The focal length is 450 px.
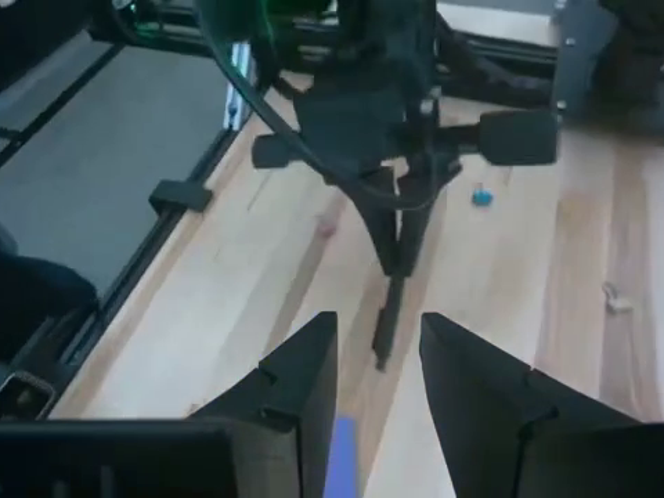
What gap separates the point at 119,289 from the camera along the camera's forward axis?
15.04 inches

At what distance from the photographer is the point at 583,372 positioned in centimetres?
30.9

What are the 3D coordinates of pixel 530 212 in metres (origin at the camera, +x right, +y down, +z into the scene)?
(0.173, -0.032, 0.389)

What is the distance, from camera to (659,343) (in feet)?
1.035

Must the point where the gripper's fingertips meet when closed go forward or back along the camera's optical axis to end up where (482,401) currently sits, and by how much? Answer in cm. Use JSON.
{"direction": "back", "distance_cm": 3.8}

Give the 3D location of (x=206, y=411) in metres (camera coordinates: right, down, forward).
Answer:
(-0.017, 0.022, 0.062)

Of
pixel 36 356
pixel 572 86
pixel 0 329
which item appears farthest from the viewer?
pixel 0 329

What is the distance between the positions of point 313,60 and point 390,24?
0.981 feet

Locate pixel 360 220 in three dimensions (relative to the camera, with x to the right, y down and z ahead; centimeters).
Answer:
(2.5, -2.5, 40.0)

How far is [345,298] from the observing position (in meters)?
0.359

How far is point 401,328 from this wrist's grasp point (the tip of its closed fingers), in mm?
238

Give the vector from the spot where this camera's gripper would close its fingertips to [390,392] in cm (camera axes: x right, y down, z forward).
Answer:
(2.9, 8.1, 20.5)

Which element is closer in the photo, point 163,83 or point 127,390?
point 127,390

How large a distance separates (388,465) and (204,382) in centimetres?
14.3

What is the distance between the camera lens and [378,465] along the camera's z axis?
0.948ft

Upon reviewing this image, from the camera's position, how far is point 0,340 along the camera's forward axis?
632 millimetres

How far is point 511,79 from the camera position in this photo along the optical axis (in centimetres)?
45.2

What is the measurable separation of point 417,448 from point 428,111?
211mm

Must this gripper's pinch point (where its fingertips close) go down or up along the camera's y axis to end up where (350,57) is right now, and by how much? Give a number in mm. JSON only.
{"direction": "up", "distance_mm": 123}

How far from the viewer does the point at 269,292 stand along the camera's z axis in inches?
14.47

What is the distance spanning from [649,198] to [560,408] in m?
0.412

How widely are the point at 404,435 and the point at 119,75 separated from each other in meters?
2.198

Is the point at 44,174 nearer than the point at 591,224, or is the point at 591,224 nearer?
the point at 591,224

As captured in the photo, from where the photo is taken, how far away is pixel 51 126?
186.3 cm

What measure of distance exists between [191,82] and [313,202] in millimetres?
1787

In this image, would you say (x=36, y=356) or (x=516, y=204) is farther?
(x=516, y=204)

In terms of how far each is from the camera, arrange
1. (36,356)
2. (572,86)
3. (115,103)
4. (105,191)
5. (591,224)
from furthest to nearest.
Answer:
1. (115,103)
2. (105,191)
3. (572,86)
4. (591,224)
5. (36,356)
